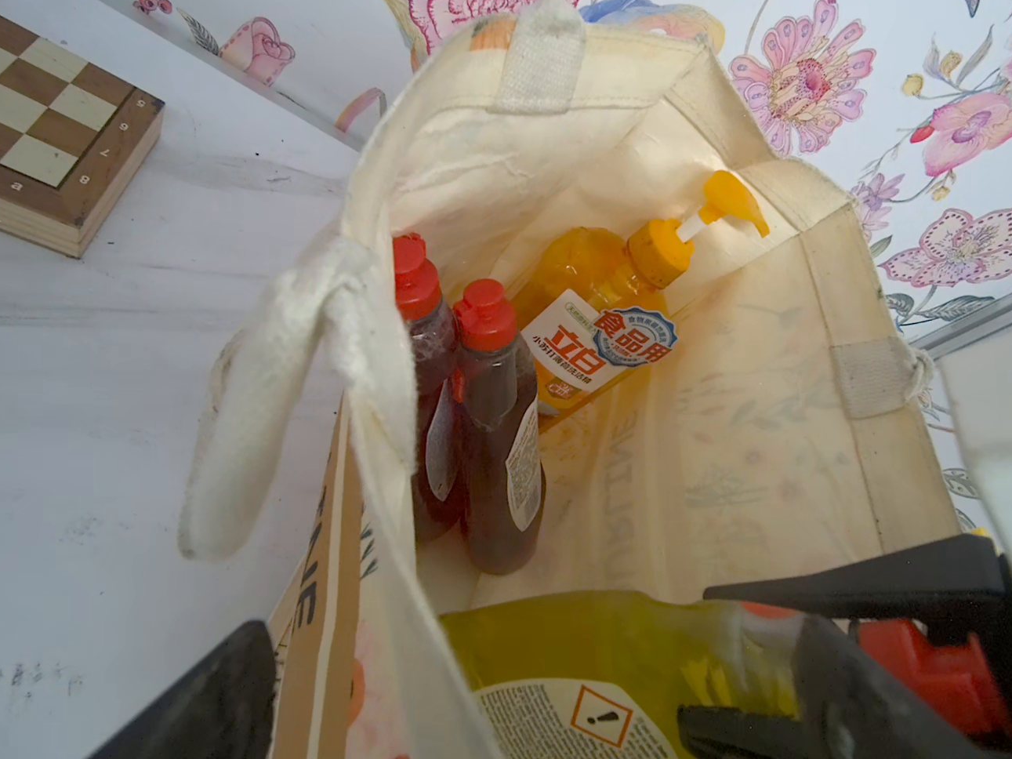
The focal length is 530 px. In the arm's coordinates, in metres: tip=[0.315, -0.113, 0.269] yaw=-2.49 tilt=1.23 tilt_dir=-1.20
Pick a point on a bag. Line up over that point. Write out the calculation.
Bag: at (754, 464)
Going straight down, the gripper lands at: (210, 742)
Error right in the image ≈ 0.189 m
Error up in the image ≈ 0.112 m
Image right, in the arm's axes = (cos(yaw), sin(yaw)) = (cos(-2.49), sin(-2.49)) = (-0.795, -0.606)
Image up, in the arm's axes = (-sin(yaw), cos(yaw)) = (0.606, -0.795)
Move = error right · image right + error up · image up = 0.189 · (-0.795, -0.606) + 0.112 · (0.606, -0.795) = (-0.082, -0.204) m
New position = tip + move = (0.315, -0.113) + (-0.082, -0.204) = (0.233, -0.317) m
Distance to move = √((-0.082)² + (-0.204)²) = 0.220 m
Already lined up (within 0.02 m)? 0.220 ≥ 0.02, so no
